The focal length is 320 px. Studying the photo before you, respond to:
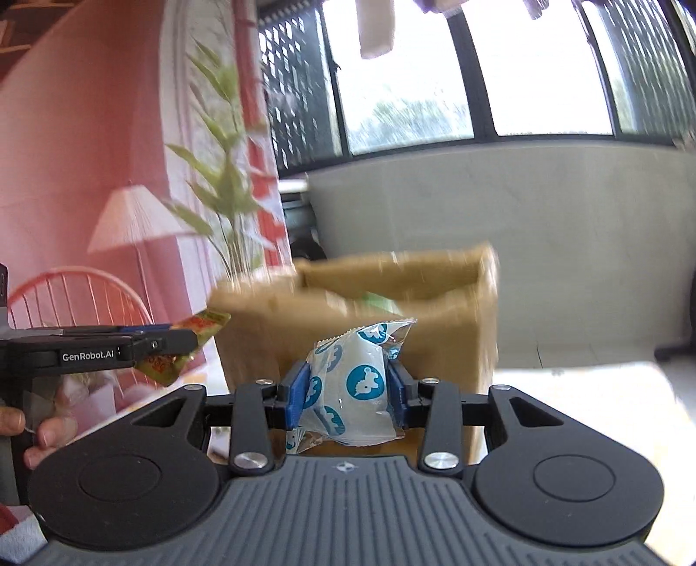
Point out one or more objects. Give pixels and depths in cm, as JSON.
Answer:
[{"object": "patterned counter", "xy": [609, 392], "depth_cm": 36.0}]

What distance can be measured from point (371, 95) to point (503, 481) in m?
1.83

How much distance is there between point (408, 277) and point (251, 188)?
61.7 cm

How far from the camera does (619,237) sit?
1117 millimetres

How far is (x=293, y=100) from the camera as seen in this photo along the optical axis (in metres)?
1.72

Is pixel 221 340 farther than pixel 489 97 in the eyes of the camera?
No

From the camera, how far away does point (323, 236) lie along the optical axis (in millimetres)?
1685

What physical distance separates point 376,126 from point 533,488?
5.842ft

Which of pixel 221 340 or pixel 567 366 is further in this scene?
pixel 567 366

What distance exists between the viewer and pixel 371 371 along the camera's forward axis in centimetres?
12.3

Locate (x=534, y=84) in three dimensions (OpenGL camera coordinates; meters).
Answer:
(0.927, 1.020, -1.179)

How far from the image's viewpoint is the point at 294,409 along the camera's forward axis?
102 mm

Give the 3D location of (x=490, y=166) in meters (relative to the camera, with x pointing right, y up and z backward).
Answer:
(0.637, 0.553, -1.287)

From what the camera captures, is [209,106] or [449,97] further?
[449,97]

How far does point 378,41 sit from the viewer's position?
1.02 meters

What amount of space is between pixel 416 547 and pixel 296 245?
1.47 m

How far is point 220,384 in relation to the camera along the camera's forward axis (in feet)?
1.96

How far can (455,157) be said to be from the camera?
133.3 cm
